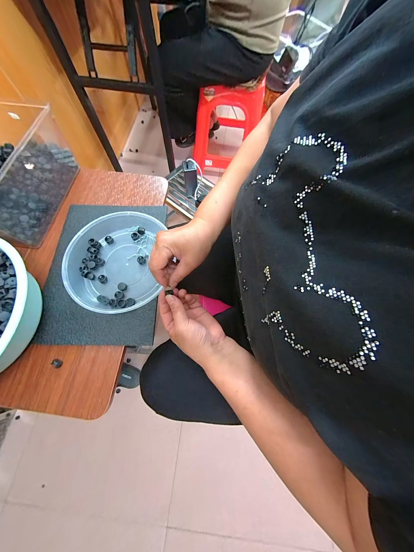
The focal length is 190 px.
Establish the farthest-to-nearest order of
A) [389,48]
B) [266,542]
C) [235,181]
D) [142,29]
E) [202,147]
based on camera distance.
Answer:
[202,147] → [142,29] → [266,542] → [235,181] → [389,48]

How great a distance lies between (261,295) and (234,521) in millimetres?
995

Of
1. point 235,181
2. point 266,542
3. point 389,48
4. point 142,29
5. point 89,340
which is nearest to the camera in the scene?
point 389,48

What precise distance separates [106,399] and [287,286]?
0.39 meters

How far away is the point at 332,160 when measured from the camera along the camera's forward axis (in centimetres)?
14.9

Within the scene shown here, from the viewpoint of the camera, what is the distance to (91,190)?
52.6 cm

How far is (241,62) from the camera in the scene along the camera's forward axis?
780mm

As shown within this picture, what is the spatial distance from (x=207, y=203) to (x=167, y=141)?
1.11 meters

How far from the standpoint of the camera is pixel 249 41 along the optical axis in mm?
746

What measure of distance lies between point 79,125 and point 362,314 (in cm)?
152.5

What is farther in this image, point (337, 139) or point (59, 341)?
point (59, 341)

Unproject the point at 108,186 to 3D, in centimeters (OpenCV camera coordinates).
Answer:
(-28.4, -25.8, 53.6)

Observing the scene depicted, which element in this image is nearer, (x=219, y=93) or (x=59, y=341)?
(x=59, y=341)

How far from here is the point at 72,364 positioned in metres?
0.37

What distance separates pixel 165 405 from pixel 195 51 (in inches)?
49.80

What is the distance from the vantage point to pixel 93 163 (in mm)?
1177

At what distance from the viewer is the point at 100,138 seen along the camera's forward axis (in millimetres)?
1167

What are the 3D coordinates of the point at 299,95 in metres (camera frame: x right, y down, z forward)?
(0.092, -0.179, 0.184)

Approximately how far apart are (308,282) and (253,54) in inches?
44.20

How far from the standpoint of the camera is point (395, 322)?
116 millimetres

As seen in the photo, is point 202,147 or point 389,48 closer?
point 389,48

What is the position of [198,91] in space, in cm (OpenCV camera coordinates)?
(-4.0, -86.8, 87.2)

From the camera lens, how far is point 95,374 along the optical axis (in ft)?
1.19
